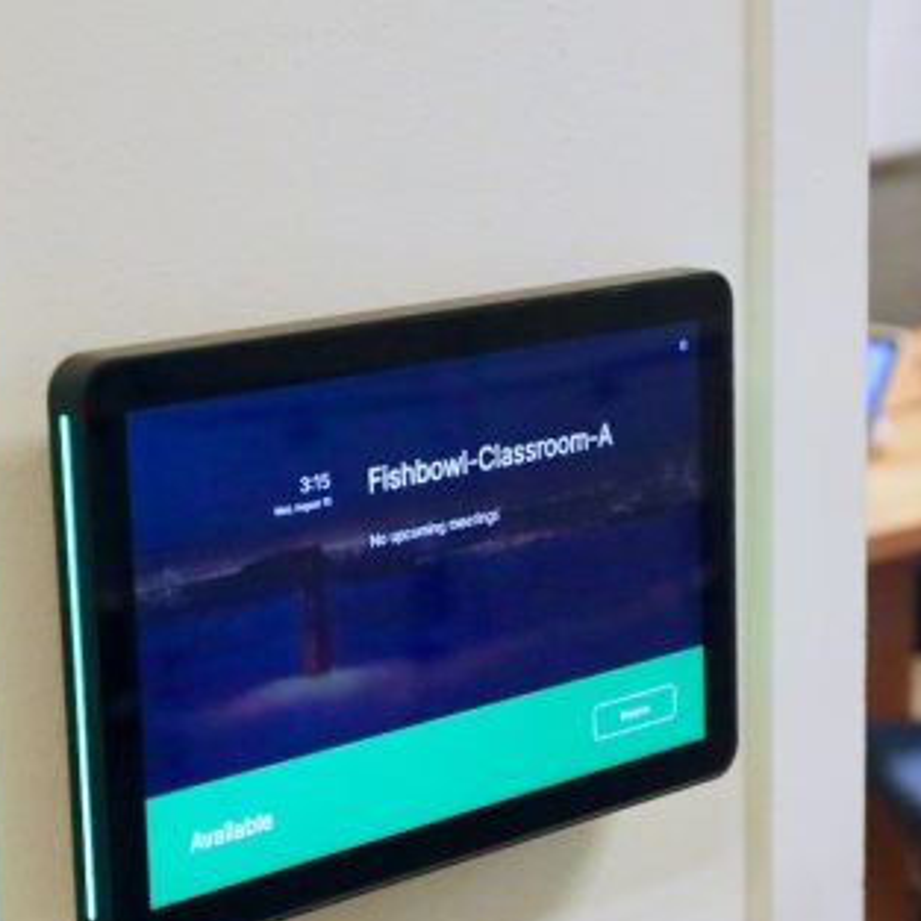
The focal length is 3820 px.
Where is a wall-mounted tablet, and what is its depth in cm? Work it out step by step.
Position in the image: (386, 595)
Edges: (75, 772), (728, 401)
Size in the image = √((728 - 75)² + (772 - 401)²) = 751 px
Actual size ≈ 21.7 cm
Depth = focal length × actual size / size in the image = 3820 × 21.7 / 751 = 110.4 cm
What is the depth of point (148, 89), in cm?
107.1
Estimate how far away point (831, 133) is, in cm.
121.4
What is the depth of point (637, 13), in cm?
116.6
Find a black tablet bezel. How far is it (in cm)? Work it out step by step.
Position in the image: (116, 619)
Edges: (75, 778), (728, 307)
Size in the image = √((728 - 75)² + (778 - 307)²) = 805 px
Actual size ≈ 22.7 cm
Depth = focal length × actual size / size in the image = 3820 × 22.7 / 805 = 107.7 cm
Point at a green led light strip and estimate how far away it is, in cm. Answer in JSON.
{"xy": [77, 669], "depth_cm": 106.3}
